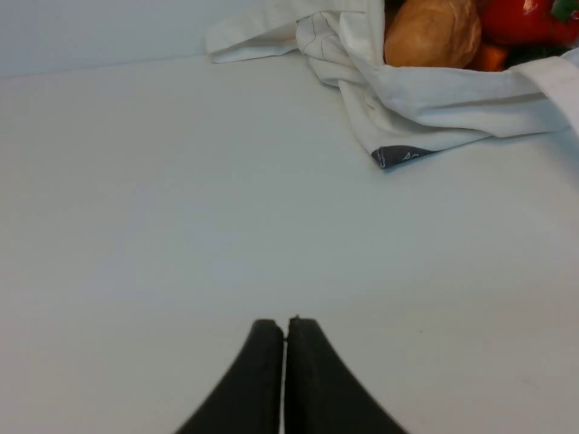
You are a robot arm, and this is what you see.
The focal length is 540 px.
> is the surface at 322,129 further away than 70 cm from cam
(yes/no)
no
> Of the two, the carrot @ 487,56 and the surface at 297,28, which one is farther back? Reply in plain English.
Between the carrot @ 487,56 and the surface at 297,28, the greater distance from the camera belongs to the surface at 297,28.
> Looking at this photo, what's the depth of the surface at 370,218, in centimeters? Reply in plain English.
The z-distance from the camera to the surface at 370,218 is 34.3 cm.
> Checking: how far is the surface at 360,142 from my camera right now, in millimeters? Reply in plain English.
The depth of the surface at 360,142 is 400 mm.
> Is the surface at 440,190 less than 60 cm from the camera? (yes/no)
yes
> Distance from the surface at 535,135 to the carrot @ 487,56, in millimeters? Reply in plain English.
The 3D distance between the carrot @ 487,56 and the surface at 535,135 comes to 67 mm.
